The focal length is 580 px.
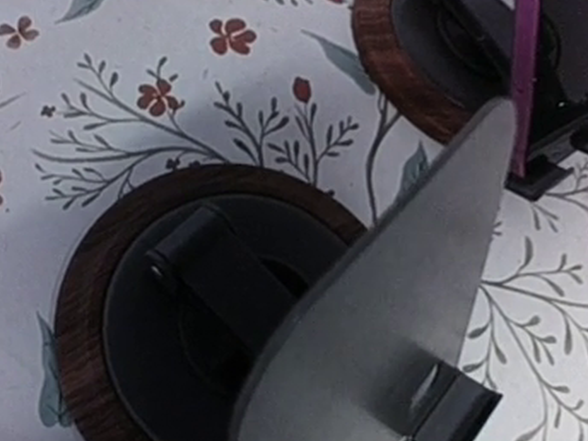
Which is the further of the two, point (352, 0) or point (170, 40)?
point (352, 0)

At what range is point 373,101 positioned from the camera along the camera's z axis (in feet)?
0.631

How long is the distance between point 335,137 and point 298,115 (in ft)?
0.045

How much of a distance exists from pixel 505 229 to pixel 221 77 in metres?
0.106

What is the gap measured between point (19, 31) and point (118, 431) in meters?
0.121

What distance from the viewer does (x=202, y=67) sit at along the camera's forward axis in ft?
0.573

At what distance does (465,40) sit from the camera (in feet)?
0.654

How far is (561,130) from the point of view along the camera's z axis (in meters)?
0.182

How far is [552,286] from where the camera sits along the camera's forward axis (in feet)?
0.616

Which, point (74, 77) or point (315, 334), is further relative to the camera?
point (74, 77)

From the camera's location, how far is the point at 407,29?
0.197m

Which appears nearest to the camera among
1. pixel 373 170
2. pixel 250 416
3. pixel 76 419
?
pixel 250 416

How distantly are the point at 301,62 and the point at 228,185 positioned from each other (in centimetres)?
6.1

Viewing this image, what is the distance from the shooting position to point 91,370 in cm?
12.2

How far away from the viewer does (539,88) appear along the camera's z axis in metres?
0.160

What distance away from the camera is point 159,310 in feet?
0.416

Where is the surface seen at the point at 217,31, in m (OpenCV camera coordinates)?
(-0.024, -0.062, 0.182)

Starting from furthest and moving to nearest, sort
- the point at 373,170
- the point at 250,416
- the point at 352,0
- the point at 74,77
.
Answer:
1. the point at 352,0
2. the point at 373,170
3. the point at 74,77
4. the point at 250,416

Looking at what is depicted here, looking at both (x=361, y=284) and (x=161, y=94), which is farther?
(x=161, y=94)

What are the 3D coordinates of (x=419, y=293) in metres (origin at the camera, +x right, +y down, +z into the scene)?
(0.020, 0.011, 0.090)

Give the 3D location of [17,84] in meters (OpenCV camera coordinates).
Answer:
(-0.079, -0.040, 0.152)

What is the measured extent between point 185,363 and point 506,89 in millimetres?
146
